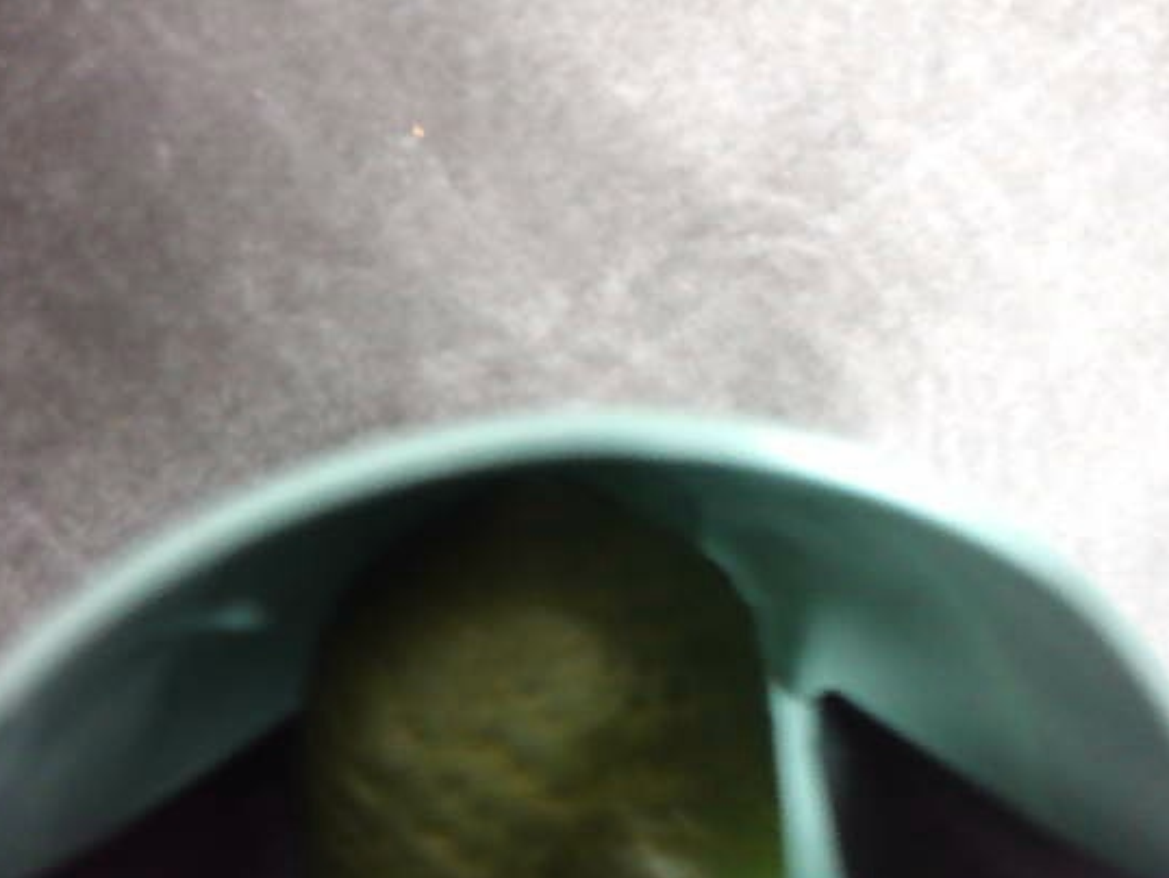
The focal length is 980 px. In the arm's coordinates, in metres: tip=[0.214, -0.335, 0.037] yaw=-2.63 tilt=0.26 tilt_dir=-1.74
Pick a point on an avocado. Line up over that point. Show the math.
Avocado: at (542, 770)
Going straight down, the gripper lands at: (587, 722)
Gap right in the picture: about -0.010 m
Gap up in the picture: about 0.011 m (as if seen from straight overhead; perspective puts the point's pixel below the landing spot)
Picture right, in the arm's axes = (cos(yaw), sin(yaw)) = (cos(-2.63), sin(-2.63)) = (-0.872, -0.490)
Picture up, in the arm's axes = (-sin(yaw), cos(yaw)) = (0.490, -0.872)
Move = gap right * picture right + gap up * picture up = -0.010 * (-0.872, -0.490) + 0.011 * (0.490, -0.872) = (0.014, -0.005) m
Goal = tip + move = (0.214, -0.335) + (0.014, -0.005) = (0.228, -0.340) m
Length of the move = sqrt(0.014^2 + (-0.005)^2) = 0.015 m
Already lined up (within 0.02 m)? 0.015 < 0.02, so yes
